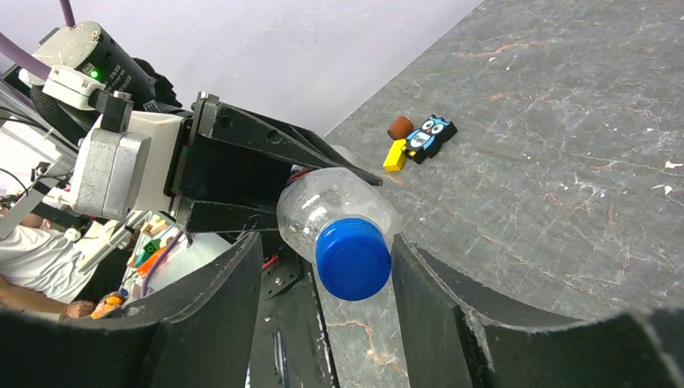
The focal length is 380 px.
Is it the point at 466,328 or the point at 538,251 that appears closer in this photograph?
the point at 466,328

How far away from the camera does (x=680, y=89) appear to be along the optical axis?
1.150 feet

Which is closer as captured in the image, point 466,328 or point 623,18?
point 466,328

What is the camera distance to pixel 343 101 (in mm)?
827

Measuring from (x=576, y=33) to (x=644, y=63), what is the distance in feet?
0.390

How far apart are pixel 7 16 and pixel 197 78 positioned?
1.011 feet

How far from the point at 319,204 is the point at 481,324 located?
135 millimetres

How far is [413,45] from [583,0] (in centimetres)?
33.4

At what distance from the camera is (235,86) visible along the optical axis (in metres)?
0.760

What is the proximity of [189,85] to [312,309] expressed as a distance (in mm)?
518

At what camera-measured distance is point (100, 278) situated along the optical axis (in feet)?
4.614

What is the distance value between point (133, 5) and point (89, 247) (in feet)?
3.200

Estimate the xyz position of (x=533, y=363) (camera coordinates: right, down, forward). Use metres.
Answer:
(0.026, 0.023, 0.052)

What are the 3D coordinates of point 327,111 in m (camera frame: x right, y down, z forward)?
(-0.033, -0.180, 0.832)

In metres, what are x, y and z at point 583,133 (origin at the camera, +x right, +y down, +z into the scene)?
(0.241, -0.060, 0.386)

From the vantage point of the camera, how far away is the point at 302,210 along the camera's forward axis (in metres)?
0.198

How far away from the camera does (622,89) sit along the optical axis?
0.390 m

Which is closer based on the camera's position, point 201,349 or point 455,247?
point 201,349

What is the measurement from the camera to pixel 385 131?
2.070 feet

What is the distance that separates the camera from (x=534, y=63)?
502 mm

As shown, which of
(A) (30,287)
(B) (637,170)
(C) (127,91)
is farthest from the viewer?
(A) (30,287)

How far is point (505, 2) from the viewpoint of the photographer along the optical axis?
2.146 feet

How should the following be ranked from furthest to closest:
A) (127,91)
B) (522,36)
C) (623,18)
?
1. (522,36)
2. (623,18)
3. (127,91)
